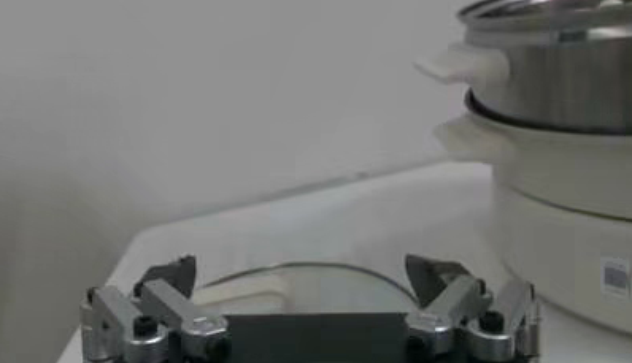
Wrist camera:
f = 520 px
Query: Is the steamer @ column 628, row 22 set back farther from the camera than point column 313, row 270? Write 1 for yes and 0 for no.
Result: 0
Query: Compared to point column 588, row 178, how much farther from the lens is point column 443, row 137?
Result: around 9.6cm
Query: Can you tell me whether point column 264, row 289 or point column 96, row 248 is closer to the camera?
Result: point column 264, row 289
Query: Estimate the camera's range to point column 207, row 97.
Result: around 70.0cm
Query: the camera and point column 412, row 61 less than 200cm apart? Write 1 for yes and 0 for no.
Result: 1
